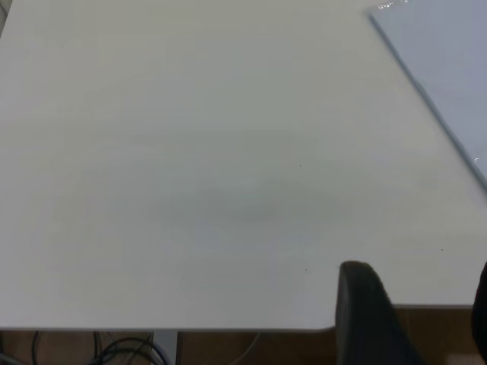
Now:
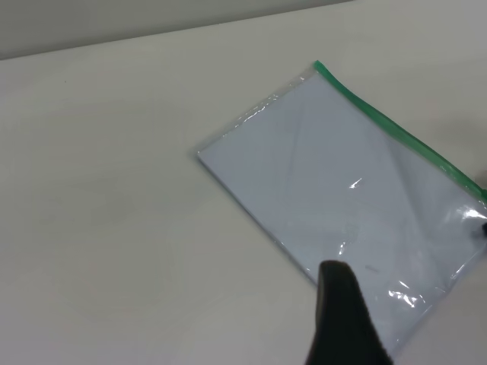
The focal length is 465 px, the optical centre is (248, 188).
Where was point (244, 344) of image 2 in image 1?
[366, 154]
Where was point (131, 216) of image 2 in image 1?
[297, 42]
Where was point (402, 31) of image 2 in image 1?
out of view
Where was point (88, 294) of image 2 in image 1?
[251, 86]
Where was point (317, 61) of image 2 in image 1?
out of view
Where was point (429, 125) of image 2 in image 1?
out of view
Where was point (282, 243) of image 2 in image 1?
[424, 91]
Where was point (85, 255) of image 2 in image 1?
[255, 59]
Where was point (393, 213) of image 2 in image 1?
out of view
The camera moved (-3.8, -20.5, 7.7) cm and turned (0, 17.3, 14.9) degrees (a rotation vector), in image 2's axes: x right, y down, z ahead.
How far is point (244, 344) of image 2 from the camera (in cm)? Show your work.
In image 1: (366, 154)
Lens distortion: small
With the camera's turn undone = (366, 154) rotated by (0, -17.3, -14.9) degrees = (212, 144)
Parallax in y = 144 - 344 = -200 px
Pixels from centre = 144 - 188 = -44 px
Depth = (focal length * move down - pixels from centre * move ahead) / parallax = (465 * (-20.5) - (-44) * 7.7) / (-200) = (-9532.5 - (-338.8)) / (-200) = -9193.7 / (-200) = 46.0 cm
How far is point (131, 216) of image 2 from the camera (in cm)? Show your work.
In image 1: (297, 42)
Lens distortion: small
With the camera's turn undone = (297, 42) rotated by (0, -17.3, -14.9) degrees = (116, 49)
Parallax in y = 49 - 216 = -167 px
Pixels from centre = 49 - 188 = -139 px
Depth = (focal length * move down - pixels from centre * move ahead) / parallax = (465 * (-20.5) - (-139) * 7.7) / (-167) = (-9532.5 - (-1070.3)) / (-167) = -8462.2 / (-167) = 50.7 cm
